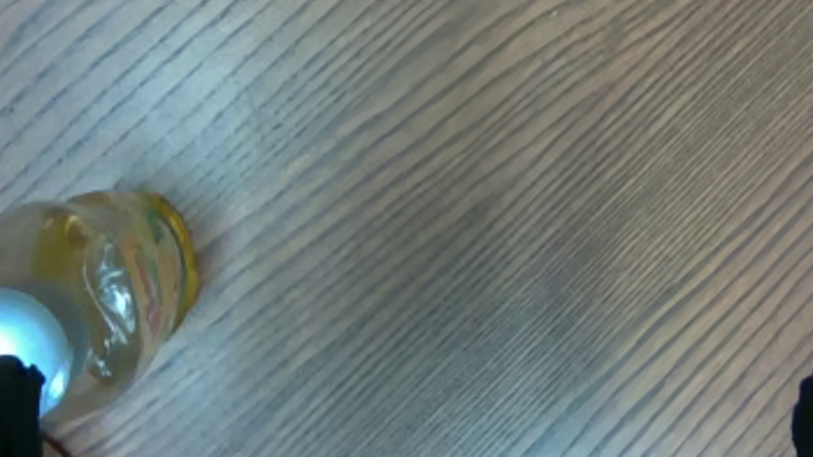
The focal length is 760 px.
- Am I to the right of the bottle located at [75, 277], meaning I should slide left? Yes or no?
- yes
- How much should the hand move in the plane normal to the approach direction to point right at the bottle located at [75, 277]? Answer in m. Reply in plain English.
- To center the bottle located at [75, 277] on the tool axis, the gripper moves 0.091 m to the left and 0.042 m down.
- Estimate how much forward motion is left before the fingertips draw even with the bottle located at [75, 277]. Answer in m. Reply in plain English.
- Along where the gripper points, the separation between its tips and the bottle located at [75, 277] is 0.083 m.
